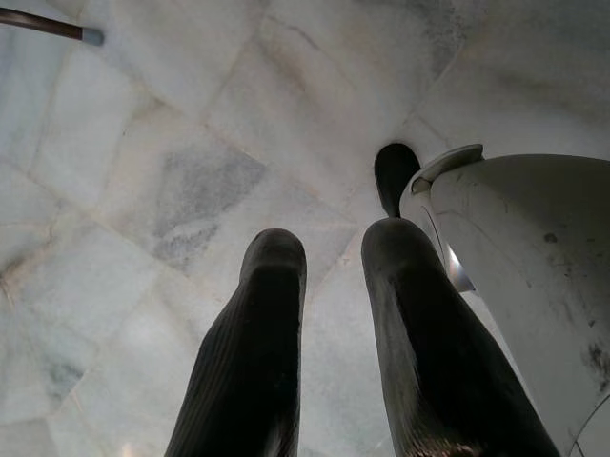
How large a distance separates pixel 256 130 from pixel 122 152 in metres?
0.250

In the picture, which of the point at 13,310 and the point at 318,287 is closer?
the point at 318,287

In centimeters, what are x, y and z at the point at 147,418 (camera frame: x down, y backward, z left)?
(37.9, -76.1, 32.6)

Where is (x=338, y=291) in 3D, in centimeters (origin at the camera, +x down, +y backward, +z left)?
(10.7, -65.4, -4.7)

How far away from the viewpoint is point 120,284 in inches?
28.36

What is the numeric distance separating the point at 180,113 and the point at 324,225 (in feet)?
1.010

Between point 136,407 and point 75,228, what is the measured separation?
0.370m

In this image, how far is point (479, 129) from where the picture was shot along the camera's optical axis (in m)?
0.583

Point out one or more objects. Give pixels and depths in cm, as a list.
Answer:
- pale tiled floor (172, 144): 66.0 cm

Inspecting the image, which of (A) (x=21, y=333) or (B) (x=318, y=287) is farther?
(A) (x=21, y=333)

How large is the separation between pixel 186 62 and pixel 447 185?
0.562m

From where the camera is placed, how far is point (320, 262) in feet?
2.138

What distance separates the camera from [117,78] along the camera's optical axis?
65.5 centimetres

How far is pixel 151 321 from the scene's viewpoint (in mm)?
723

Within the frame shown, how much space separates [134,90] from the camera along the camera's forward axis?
655mm

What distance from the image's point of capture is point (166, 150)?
26.12 inches

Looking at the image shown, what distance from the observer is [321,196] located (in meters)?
0.635

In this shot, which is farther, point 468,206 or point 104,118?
point 104,118
